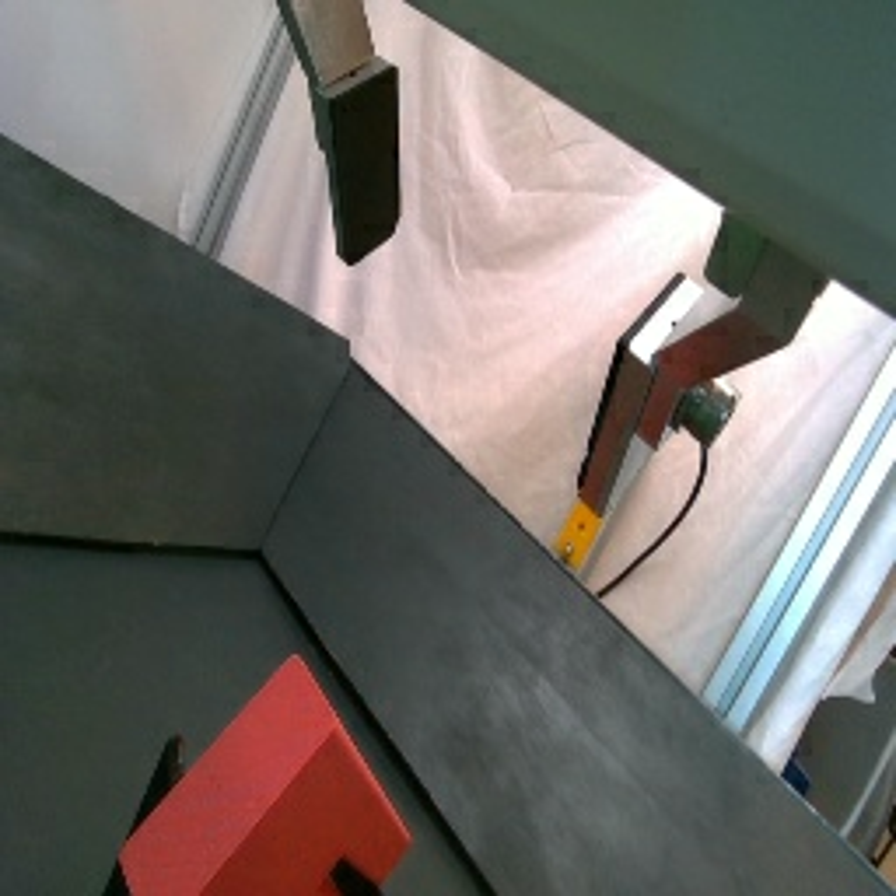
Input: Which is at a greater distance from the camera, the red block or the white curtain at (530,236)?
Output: The white curtain.
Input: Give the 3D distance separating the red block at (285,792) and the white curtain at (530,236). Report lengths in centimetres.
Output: 64.8 cm.
